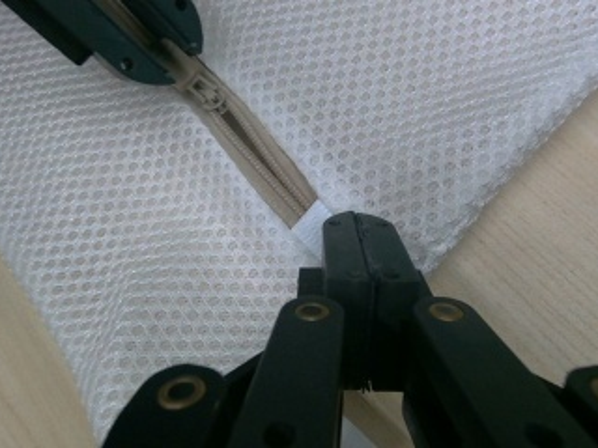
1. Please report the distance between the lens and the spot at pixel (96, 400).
9.6 cm
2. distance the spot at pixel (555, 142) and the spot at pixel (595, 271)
3.6 cm
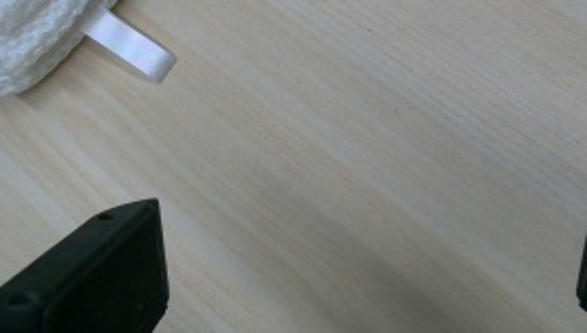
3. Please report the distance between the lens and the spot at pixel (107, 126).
16.1 cm
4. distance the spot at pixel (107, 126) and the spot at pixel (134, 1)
4.6 cm
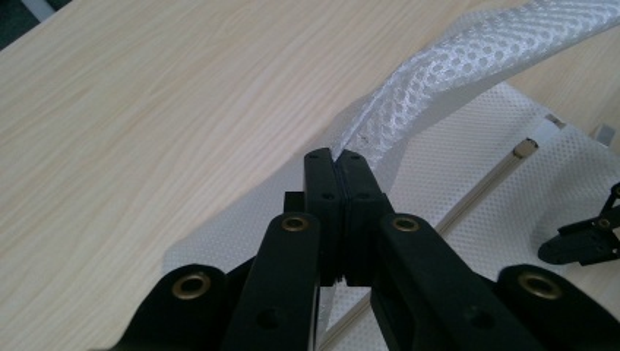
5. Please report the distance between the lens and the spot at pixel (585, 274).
23.1 cm
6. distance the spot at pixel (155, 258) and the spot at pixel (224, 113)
13.6 cm
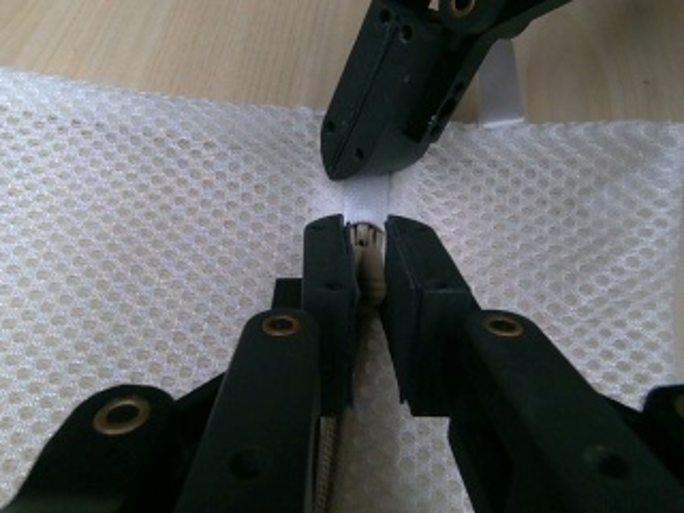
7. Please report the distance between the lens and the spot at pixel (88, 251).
11.3 cm
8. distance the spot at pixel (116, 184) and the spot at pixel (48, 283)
3.0 cm
